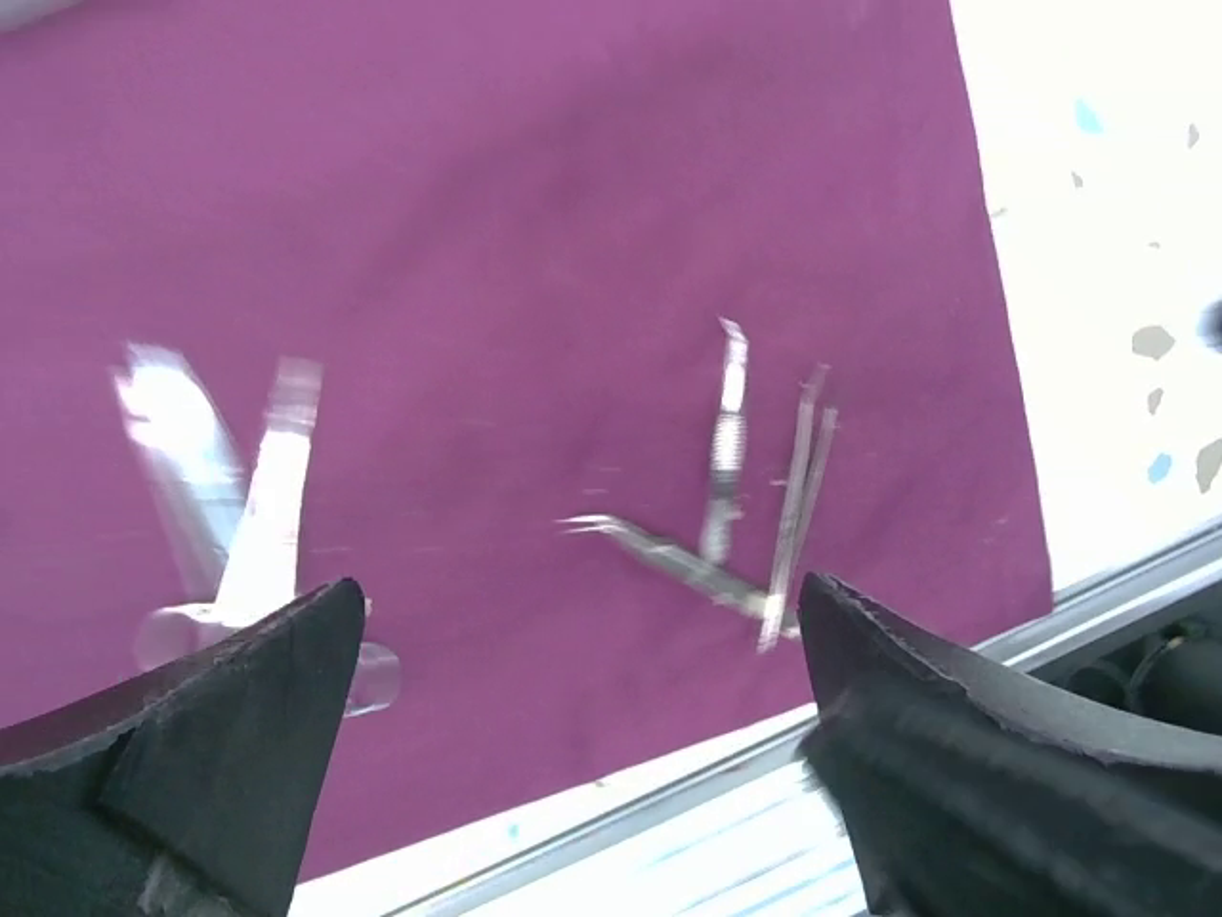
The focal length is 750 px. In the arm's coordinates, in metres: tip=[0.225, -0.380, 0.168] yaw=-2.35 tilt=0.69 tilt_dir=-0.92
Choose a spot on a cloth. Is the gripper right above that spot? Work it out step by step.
Cloth: pixel (499, 211)
Going straight down, the gripper lands at: (552, 465)
Gap right in the picture ≈ -0.020 m
Gap up in the picture ≈ 0.097 m
Picture right, in the arm's axes = (cos(yaw), sin(yaw)) = (cos(-2.35), sin(-2.35)) = (-0.703, -0.711)
Picture up, in the arm's axes = (-sin(yaw), cos(yaw)) = (0.711, -0.703)
Move = gap right × picture right + gap up × picture up = -0.020 × (-0.703, -0.711) + 0.097 × (0.711, -0.703) = (0.083, -0.054) m
Goal = tip + move = (0.225, -0.380) + (0.083, -0.054) = (0.308, -0.434) m
Length of the move = √(0.083² + (-0.054)²) = 0.099 m
Lined up (within 0.02 m)? 0.099 ≥ 0.02, so no
